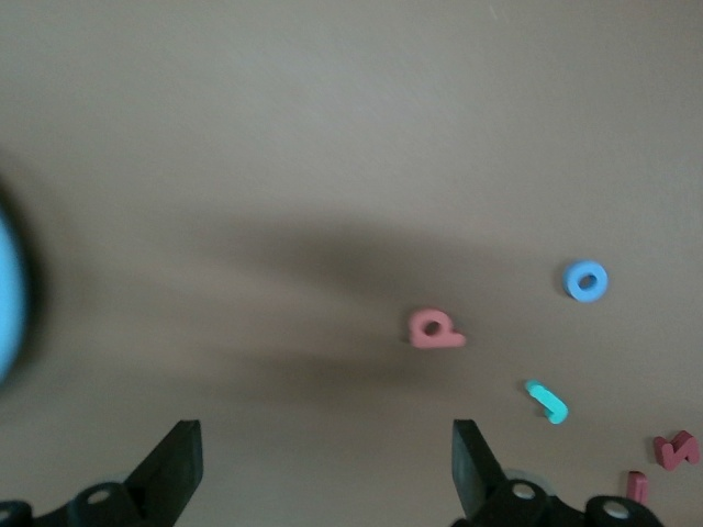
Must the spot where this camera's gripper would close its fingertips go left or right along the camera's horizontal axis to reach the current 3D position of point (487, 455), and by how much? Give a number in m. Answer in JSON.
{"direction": "right", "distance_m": 0.049}

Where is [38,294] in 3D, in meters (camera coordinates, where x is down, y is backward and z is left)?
(0.017, -0.265, 0.198)

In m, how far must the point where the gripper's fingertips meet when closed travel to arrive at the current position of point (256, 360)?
0.125

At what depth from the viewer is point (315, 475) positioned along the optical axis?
29.7cm

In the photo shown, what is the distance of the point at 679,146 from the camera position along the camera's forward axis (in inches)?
9.83

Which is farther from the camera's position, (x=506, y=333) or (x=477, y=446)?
(x=506, y=333)

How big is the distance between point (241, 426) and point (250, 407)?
0.016m

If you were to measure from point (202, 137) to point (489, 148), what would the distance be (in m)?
0.168

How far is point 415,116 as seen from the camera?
0.804 ft

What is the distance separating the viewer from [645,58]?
239 mm

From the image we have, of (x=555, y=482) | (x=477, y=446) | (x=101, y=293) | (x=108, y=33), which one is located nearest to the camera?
(x=477, y=446)

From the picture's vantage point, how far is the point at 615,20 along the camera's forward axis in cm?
23.4

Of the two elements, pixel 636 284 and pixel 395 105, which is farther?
pixel 636 284

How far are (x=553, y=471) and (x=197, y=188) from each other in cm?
30.7

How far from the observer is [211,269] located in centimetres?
26.3

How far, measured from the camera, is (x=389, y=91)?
24.2 centimetres

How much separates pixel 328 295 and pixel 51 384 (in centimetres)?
19.4

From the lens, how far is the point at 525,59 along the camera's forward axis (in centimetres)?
23.9

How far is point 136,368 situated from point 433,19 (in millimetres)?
279

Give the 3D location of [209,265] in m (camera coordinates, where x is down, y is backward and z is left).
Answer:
(-0.002, -0.263, 0.090)

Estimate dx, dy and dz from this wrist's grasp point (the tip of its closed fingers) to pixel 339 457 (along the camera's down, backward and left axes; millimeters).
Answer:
(69, -129, 0)

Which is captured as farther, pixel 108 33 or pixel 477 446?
pixel 108 33

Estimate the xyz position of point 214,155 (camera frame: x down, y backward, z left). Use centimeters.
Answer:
(-6.6, -24.8, 8.2)

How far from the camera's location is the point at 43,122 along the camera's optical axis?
24.3 cm

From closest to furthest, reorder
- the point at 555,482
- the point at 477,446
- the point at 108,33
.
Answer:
the point at 477,446 → the point at 108,33 → the point at 555,482

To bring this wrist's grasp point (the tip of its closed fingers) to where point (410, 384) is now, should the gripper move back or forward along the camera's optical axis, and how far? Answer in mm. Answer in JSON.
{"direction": "forward", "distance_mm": 118}

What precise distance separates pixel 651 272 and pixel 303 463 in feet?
0.858
